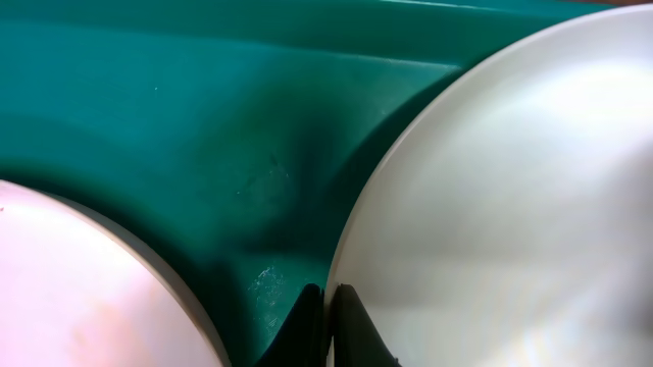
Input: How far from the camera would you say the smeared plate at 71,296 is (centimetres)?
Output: about 11.9 centimetres
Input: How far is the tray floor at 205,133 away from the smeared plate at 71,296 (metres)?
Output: about 0.077 metres
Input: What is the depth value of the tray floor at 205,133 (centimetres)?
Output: about 11.4 centimetres
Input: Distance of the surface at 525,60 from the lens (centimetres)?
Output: about 9.4 centimetres
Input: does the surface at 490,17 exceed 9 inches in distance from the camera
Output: no
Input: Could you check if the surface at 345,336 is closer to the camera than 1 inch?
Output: no
